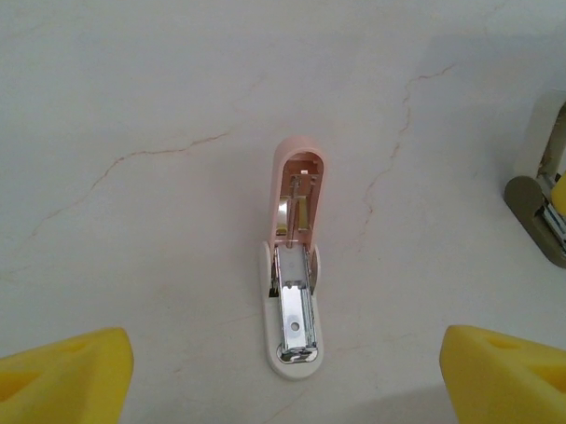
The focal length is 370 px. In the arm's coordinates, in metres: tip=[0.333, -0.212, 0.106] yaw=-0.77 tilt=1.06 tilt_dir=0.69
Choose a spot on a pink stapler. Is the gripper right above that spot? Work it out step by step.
Pink stapler: at (294, 294)
Going straight down, the gripper lands at: (248, 394)
Error right in the image ≈ 0.019 m
Error up in the image ≈ 0.042 m
Image right, in the arm's axes = (cos(yaw), sin(yaw)) = (cos(-0.77), sin(-0.77)) = (0.718, -0.696)
Image up, in the arm's axes = (-sin(yaw), cos(yaw)) = (0.696, 0.718)
Move = error right × image right + error up × image up = 0.019 × (0.718, -0.696) + 0.042 × (0.696, 0.718) = (0.043, 0.017) m
Goal = tip + move = (0.333, -0.212) + (0.043, 0.017) = (0.376, -0.195) m
Length of the move = √(0.043² + 0.017²) = 0.046 m
Lined up (within 0.02 m)? 0.046 ≥ 0.02, so no
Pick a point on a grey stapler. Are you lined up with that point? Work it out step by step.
Grey stapler: at (530, 210)
Going straight down, the gripper lands at: (248, 394)
Error right in the image ≈ 0.181 m
Error up in the image ≈ 0.111 m
Image right, in the arm's axes = (cos(yaw), sin(yaw)) = (cos(-0.77), sin(-0.77)) = (0.718, -0.696)
Image up, in the arm's axes = (-sin(yaw), cos(yaw)) = (0.696, 0.718)
Move = error right × image right + error up × image up = 0.181 × (0.718, -0.696) + 0.111 × (0.696, 0.718) = (0.207, -0.046) m
Goal = tip + move = (0.333, -0.212) + (0.207, -0.046) = (0.540, -0.258) m
Length of the move = √(0.207² + (-0.046)²) = 0.212 m
Lined up (within 0.02 m)? 0.212 ≥ 0.02, so no
